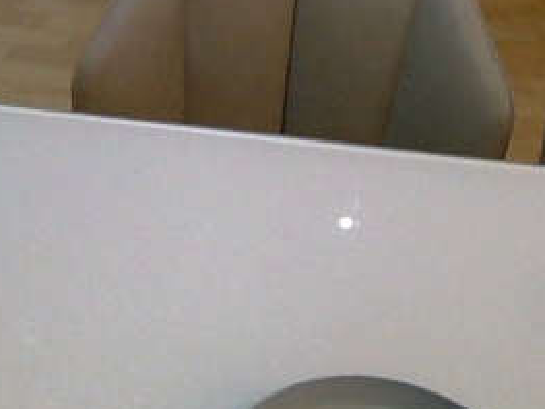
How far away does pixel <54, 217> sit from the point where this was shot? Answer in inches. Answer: approximately 27.4 inches
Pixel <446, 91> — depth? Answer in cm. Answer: approximately 86.2 centimetres
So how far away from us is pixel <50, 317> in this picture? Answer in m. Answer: approximately 0.597 metres
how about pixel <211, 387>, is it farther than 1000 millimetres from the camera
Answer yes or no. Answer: no
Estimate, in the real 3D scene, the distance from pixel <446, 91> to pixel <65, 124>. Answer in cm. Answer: approximately 39.4 centimetres
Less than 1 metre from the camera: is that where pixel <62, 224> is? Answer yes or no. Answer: yes
